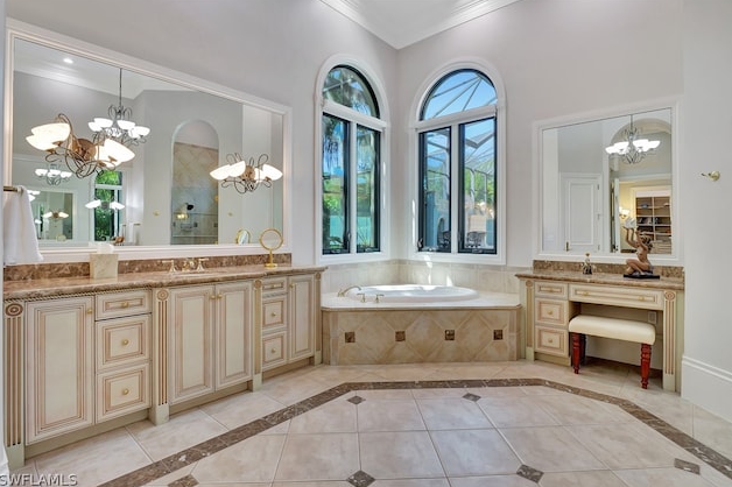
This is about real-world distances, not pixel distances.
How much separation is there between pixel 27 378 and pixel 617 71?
484 centimetres

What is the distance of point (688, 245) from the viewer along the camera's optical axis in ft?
8.89

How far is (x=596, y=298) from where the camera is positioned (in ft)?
10.4

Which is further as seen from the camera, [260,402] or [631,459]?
[260,402]

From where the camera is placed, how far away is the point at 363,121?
15.1 feet

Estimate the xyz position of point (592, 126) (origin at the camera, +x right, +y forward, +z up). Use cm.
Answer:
(219, 361, 113)

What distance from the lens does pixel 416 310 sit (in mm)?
3450

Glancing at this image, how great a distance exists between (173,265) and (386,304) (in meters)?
1.82

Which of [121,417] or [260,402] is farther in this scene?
[260,402]

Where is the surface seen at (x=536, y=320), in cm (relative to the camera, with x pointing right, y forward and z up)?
(159, 348, -72)

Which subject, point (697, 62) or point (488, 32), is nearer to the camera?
point (697, 62)

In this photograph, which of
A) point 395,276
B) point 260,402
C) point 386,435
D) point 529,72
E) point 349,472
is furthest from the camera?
point 395,276

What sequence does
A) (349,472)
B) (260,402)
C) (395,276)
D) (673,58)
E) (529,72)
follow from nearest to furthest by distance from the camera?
(349,472), (260,402), (673,58), (529,72), (395,276)

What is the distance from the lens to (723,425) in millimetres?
2310

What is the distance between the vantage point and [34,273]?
7.51 feet

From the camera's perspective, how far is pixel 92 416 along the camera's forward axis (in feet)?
6.90

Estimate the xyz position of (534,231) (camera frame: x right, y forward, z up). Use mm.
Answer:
(1767, 3925, 128)

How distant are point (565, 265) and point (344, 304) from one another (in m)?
2.24

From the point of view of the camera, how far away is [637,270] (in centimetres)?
318

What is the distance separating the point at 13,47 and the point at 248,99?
1.57m

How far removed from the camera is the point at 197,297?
8.24ft

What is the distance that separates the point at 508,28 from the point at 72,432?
5093mm

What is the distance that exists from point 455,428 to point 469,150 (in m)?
3.27
